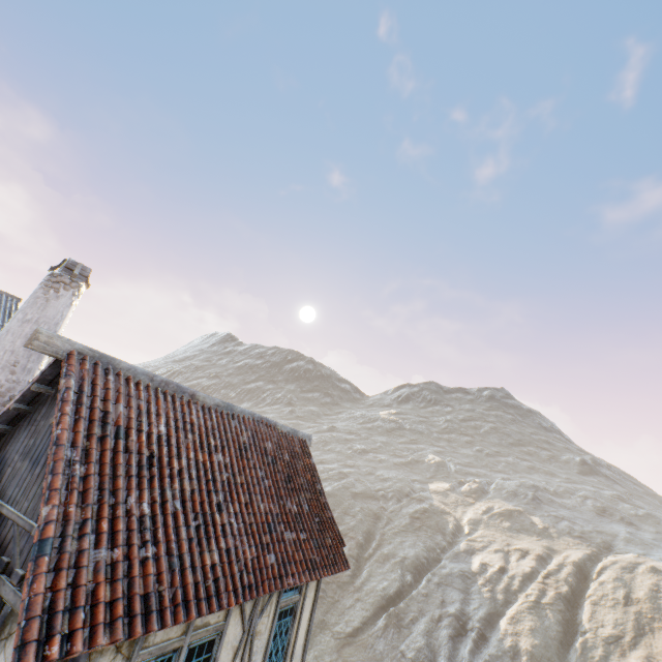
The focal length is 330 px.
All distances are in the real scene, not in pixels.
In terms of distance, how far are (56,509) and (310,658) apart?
25.8m

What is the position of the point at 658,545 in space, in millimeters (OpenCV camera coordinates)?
(37646, 24681, 38062)

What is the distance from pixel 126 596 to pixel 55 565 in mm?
911

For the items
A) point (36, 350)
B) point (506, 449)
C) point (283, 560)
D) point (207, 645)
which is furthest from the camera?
point (506, 449)

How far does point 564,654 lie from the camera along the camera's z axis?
22438 millimetres

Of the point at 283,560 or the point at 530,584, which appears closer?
the point at 283,560

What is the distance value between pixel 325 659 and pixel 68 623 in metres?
25.8

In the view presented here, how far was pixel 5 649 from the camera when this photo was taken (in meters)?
3.70

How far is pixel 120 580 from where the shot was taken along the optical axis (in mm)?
3926

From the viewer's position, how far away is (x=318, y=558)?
25.6 feet

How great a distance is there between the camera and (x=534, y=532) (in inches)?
1506

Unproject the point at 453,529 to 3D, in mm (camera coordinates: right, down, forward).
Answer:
(13840, 22367, 37375)

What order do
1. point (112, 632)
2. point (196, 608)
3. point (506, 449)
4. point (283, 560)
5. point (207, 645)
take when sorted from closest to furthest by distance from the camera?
point (112, 632), point (196, 608), point (207, 645), point (283, 560), point (506, 449)

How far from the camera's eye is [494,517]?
134 feet

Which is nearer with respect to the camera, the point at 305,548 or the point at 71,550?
the point at 71,550

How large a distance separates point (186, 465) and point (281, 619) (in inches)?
157

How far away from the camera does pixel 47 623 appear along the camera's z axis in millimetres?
3199

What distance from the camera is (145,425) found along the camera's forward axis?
573 cm

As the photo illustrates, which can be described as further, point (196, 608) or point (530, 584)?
point (530, 584)

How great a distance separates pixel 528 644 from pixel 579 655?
3.15 meters

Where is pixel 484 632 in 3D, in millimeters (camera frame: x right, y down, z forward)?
(10934, 21464, 23562)

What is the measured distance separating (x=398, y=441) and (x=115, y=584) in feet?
240

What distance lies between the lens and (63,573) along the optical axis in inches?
138
